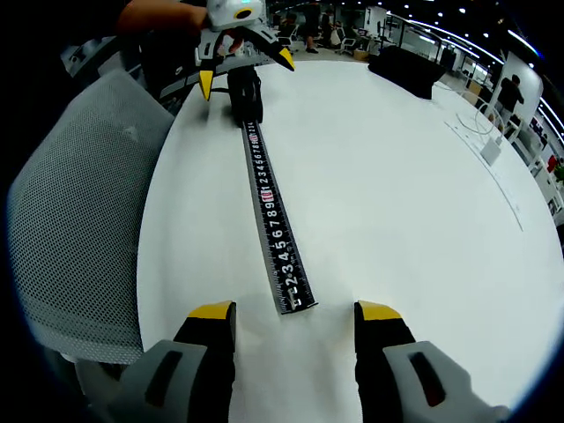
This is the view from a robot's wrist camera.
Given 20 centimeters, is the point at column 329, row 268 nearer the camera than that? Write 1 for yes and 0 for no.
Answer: 1
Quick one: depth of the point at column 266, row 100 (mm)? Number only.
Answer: 299
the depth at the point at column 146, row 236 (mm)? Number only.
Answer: 165
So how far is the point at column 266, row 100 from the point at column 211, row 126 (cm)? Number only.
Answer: 11.5
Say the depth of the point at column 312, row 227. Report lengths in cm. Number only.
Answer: 16.4
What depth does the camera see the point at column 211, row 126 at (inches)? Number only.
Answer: 10.4
